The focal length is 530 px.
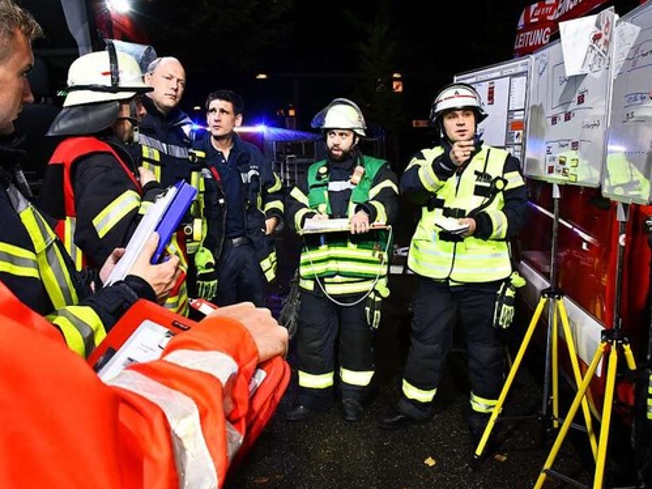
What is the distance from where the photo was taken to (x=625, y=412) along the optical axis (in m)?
2.89

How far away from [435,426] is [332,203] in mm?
1784

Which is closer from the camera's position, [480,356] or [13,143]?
[13,143]

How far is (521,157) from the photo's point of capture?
13.9 ft

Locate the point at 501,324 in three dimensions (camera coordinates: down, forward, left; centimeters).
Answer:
(53, 347, -115)

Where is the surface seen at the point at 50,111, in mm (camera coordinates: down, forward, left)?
(-1284, 5257, 2663)

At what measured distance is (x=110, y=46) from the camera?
2699 millimetres

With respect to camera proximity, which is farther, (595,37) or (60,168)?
(595,37)

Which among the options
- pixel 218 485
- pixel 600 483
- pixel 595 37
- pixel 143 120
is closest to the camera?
pixel 218 485

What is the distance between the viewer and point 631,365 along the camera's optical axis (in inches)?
97.0

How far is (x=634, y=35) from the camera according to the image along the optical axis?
2519 mm

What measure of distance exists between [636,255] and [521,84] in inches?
85.4

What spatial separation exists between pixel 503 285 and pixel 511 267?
0.53 feet

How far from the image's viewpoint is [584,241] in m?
3.24

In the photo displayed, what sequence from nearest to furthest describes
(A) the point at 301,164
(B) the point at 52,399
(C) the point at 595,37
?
(B) the point at 52,399 → (C) the point at 595,37 → (A) the point at 301,164

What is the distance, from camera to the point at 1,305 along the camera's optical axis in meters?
0.78

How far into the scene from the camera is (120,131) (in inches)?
105

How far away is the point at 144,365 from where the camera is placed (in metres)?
0.93

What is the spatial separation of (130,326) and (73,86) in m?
1.77

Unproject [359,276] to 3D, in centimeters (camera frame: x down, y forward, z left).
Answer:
(23, 393, -25)

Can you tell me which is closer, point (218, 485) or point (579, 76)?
point (218, 485)

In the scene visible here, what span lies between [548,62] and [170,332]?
3.32m

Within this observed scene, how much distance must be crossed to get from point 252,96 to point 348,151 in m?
29.1
